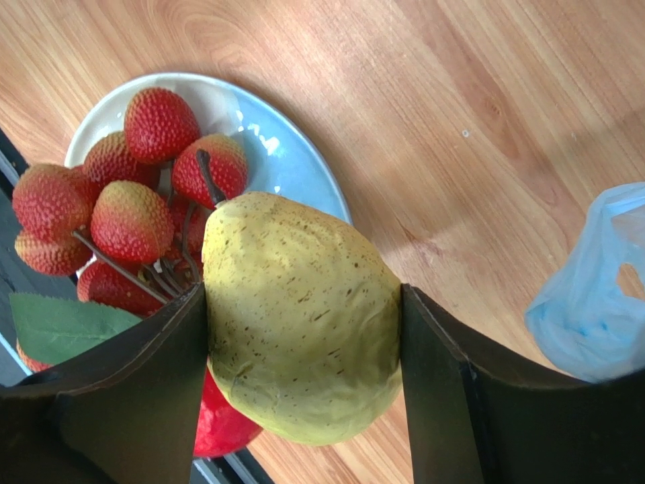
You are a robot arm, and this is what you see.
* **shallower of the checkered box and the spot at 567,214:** not in this picture
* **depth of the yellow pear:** 12.4 cm
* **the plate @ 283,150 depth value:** 22.8 cm
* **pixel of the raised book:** not in the image
